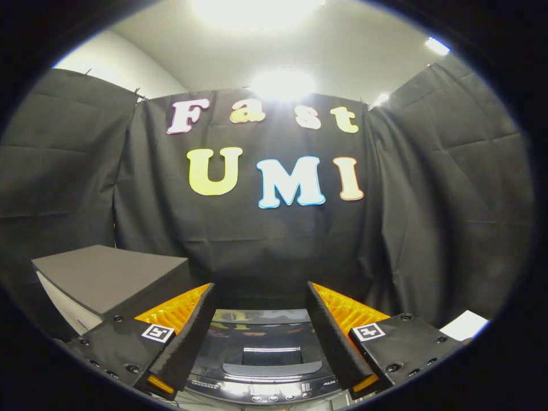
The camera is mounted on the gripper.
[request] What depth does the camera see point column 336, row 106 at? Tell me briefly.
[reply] Point column 336, row 106 sits 116.2 centimeters from the camera.
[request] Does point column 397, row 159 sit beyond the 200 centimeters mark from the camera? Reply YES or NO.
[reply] NO
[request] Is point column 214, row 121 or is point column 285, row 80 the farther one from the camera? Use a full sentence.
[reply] Looking at point column 214, row 121 and point column 285, row 80, the one further back is point column 285, row 80.
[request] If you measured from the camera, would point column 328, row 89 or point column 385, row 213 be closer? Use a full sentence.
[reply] Of point column 328, row 89 and point column 385, row 213, the lower depth value goes to point column 385, row 213.
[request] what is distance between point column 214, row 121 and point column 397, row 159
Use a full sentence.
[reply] Point column 214, row 121 and point column 397, row 159 sit about 117.0 centimeters from each other.
